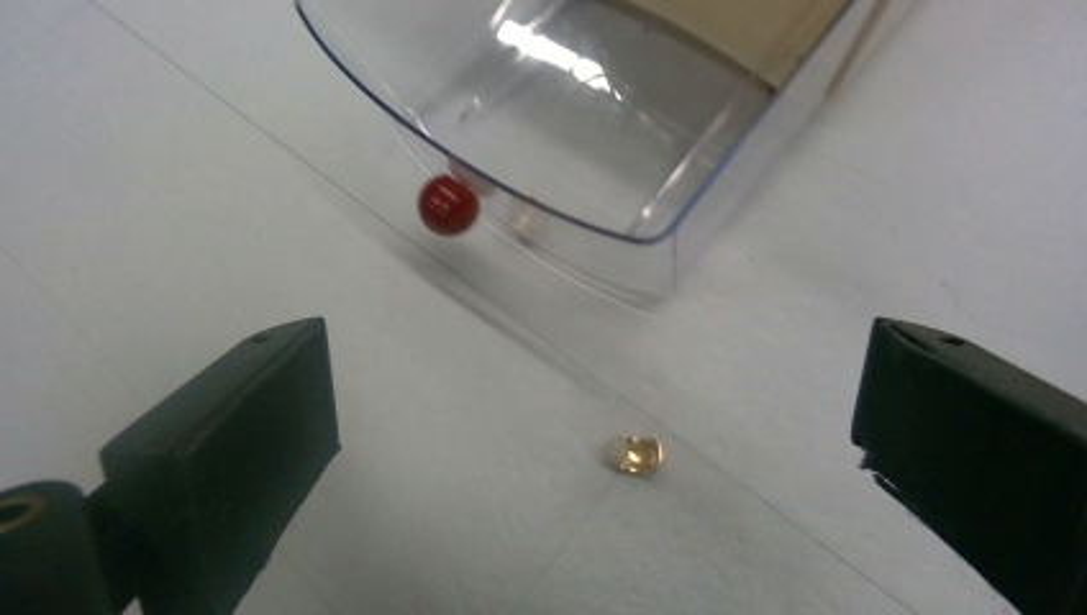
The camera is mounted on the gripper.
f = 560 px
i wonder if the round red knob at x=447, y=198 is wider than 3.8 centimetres Nope
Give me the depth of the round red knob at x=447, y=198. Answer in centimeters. 15.1
